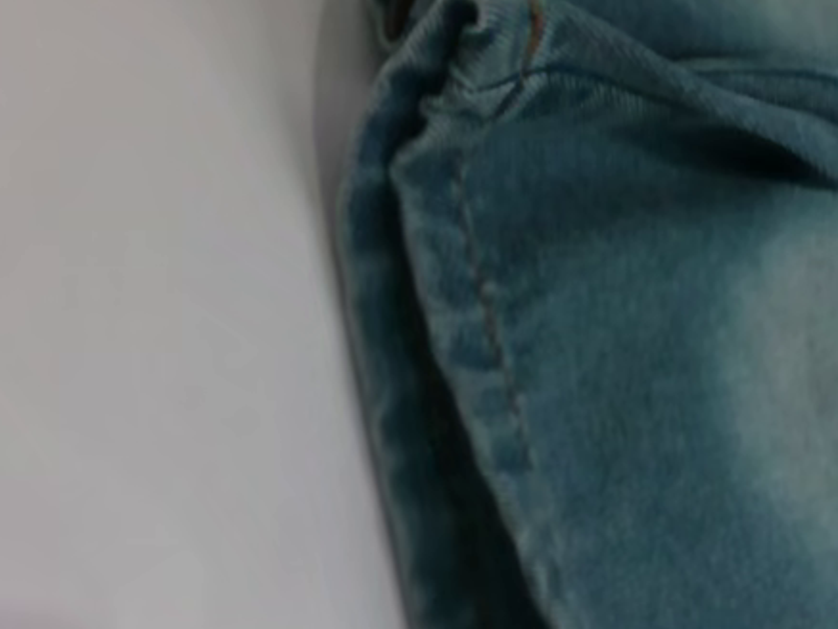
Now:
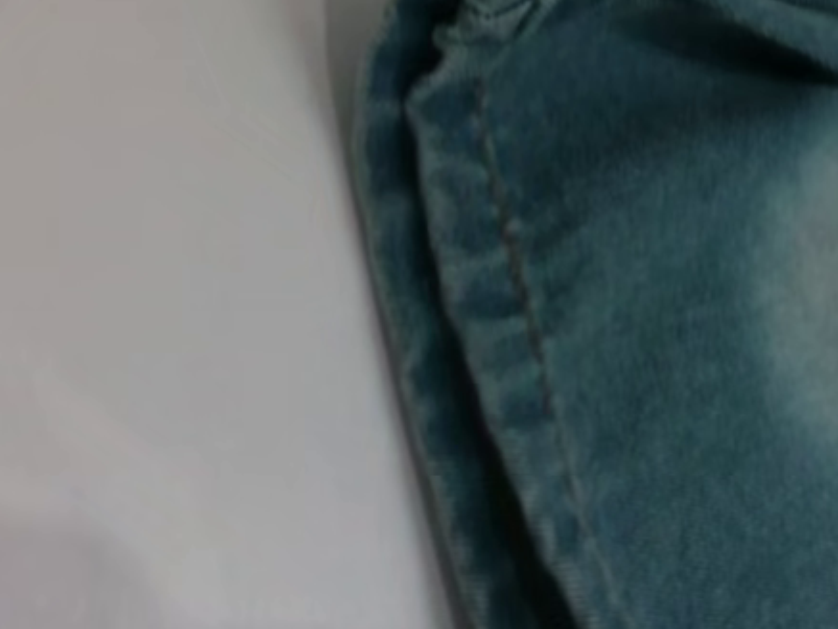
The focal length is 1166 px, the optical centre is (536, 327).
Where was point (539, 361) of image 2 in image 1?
[516, 415]
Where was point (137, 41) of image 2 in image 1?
[134, 103]
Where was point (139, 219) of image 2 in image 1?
[129, 265]
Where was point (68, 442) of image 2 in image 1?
[51, 469]
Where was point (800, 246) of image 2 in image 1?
[764, 329]
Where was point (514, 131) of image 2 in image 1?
[488, 203]
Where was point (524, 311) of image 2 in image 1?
[500, 367]
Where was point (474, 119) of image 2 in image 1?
[454, 186]
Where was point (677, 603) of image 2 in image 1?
out of view
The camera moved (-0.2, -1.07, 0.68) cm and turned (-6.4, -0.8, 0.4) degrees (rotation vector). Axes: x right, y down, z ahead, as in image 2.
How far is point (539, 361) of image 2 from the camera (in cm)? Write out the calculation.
In image 1: (516, 415)
Lens distortion: small
Corrected for the turn = (516, 415) rotated by (6.4, 0.8, -0.4) degrees = (532, 285)
Shift in y = 285 - 361 = -76 px
Pixels from centre = 285 - 327 = -42 px
Depth = (focal length * move down - pixels from centre * move ahead) / shift = (1166 * (-1.07) - (-42) * 0.68) / (-76) = (-1247.62 - (-28.56)) / (-76) = -1219.06 / (-76) = 16.0 cm
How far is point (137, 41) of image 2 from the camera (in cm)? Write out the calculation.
In image 1: (134, 103)
Lens distortion: small
Corrected for the turn = (134, 103) rotated by (6.4, 0.8, -0.4) degrees = (139, -31)
Shift in y = -31 - 41 = -72 px
Pixels from centre = -31 - 327 = -358 px
Depth = (focal length * move down - pixels from centre * move ahead) / shift = (1166 * (-1.07) - (-358) * 0.68) / (-72) = (-1247.62 - (-243.44)) / (-72) = -1004.18 / (-72) = 13.9 cm
